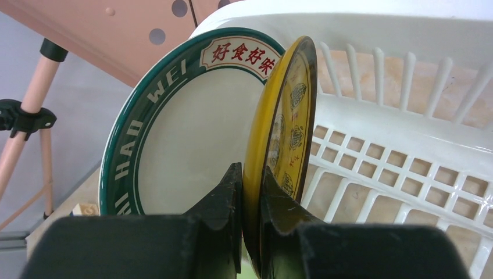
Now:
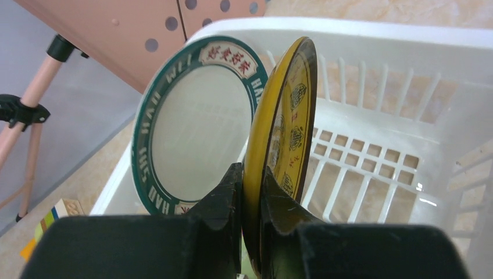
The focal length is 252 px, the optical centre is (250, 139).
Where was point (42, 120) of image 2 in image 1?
[48, 125]
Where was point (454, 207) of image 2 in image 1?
out of view
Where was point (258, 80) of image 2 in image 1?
hidden
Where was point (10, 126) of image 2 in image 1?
[11, 136]
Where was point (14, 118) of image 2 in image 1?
[14, 127]
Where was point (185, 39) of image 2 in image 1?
[195, 27]
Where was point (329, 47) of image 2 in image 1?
[393, 38]
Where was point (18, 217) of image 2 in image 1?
[45, 215]
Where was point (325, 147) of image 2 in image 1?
[373, 165]
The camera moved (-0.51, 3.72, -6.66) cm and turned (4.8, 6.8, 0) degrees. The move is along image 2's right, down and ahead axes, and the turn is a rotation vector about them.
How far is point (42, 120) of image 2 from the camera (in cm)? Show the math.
In image 1: (48, 125)
Lens distortion: small
With the camera's turn undone = (48, 125) rotated by (-4.8, -6.8, 0) degrees = (-6, 146)
Parallax in x = -6 − 42 = -48 px
Pixels from centre = -6 − 250 = -256 px
Depth = (focal length × move right − pixels from centre × move ahead) / parallax = (252 × (-0.51) − (-256) × (-6.66)) / (-48) = (-128.52 − 1704.96) / (-48) = -1833.48 / (-48) = 38.2 cm
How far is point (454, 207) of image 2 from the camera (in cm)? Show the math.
In image 1: out of view, so can't triangulate
Estimated depth ≈ 20.9 cm
